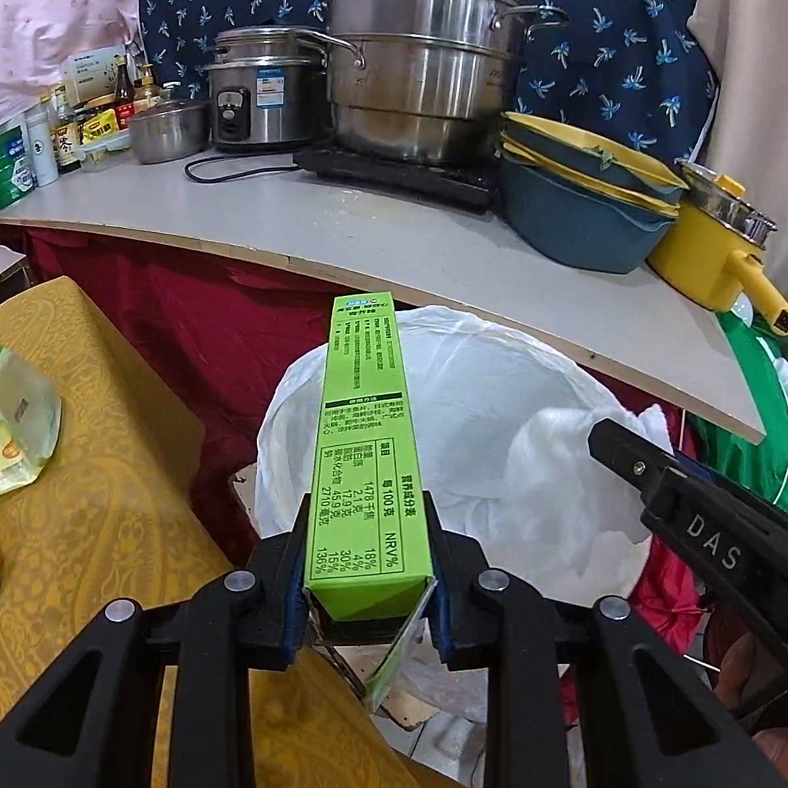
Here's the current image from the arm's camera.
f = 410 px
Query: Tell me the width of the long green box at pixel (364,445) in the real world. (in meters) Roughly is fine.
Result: 0.03 m.
